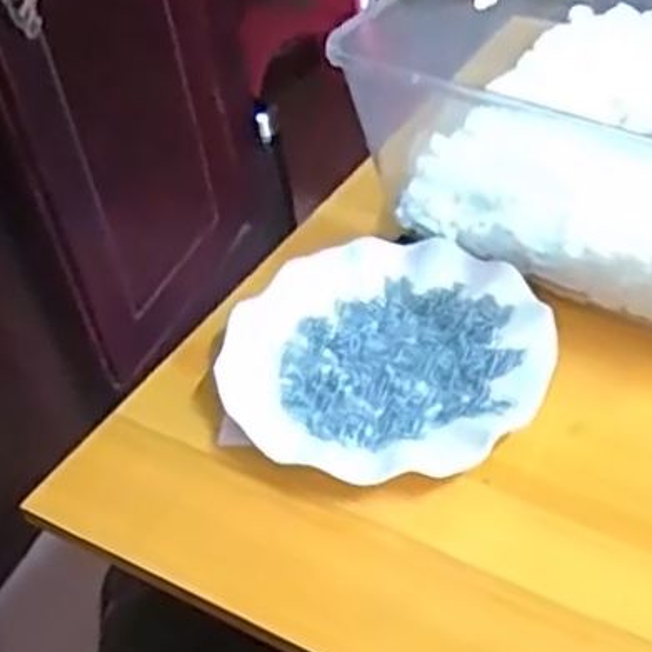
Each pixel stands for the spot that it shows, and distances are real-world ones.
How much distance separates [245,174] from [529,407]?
2.696 ft

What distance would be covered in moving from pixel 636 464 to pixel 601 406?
43 mm

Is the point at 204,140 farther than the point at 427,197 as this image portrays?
Yes

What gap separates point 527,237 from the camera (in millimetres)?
599

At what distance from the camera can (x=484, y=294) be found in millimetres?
609

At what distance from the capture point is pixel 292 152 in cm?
149.5

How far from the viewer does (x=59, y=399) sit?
3.501 feet

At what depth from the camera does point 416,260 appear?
64.2 centimetres

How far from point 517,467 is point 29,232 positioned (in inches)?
24.02

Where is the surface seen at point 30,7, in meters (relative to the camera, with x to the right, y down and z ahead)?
(-0.251, -0.271, 0.917)

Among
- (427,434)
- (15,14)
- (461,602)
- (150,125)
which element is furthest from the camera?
(150,125)

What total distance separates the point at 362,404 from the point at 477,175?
0.596 feet

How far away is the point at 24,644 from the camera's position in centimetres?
107.4

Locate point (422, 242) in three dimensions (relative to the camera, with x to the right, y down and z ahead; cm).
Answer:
(6.0, -5.2, 64.8)

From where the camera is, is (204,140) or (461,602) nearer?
(461,602)

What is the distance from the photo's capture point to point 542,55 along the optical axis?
28.97 inches

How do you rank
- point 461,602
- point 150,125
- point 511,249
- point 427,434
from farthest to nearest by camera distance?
point 150,125
point 511,249
point 427,434
point 461,602

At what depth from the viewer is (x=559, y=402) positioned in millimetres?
558

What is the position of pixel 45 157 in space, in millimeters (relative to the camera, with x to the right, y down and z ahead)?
(-257, -155, 986)

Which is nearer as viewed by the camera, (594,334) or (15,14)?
(594,334)

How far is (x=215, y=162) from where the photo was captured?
1.24 metres

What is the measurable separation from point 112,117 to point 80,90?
57 mm

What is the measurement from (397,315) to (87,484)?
0.20 meters
